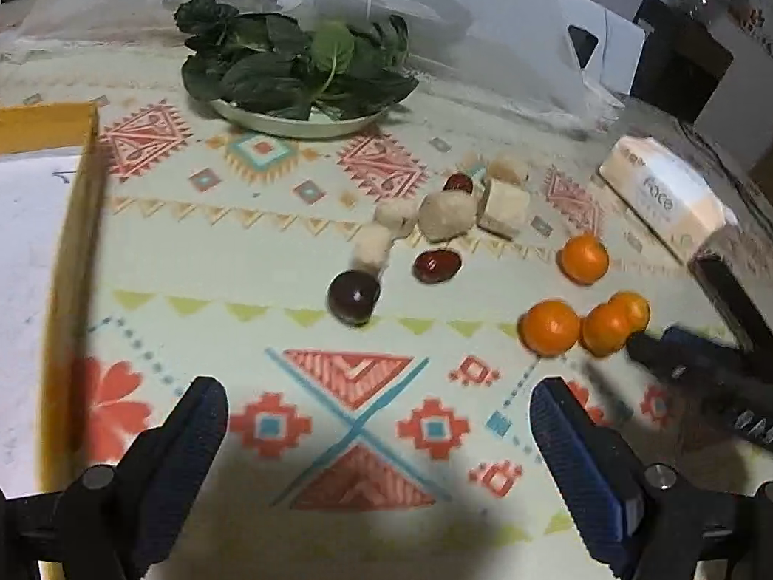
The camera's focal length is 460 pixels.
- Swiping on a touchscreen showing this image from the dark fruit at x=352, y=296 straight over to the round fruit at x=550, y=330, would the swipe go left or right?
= right
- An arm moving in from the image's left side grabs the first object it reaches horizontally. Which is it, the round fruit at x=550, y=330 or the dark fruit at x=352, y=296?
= the dark fruit
